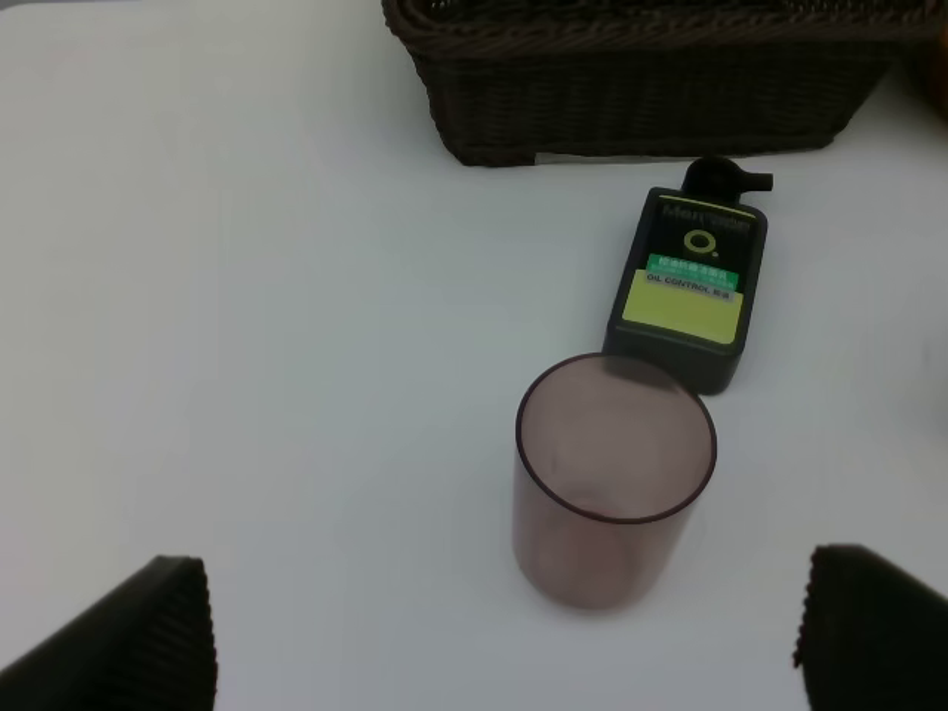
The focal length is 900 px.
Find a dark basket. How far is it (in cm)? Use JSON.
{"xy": [528, 77], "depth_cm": 47.4}
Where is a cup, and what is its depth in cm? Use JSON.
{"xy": [616, 443], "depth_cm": 36.2}
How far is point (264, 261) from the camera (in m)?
0.490
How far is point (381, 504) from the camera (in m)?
0.406
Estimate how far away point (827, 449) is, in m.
0.427
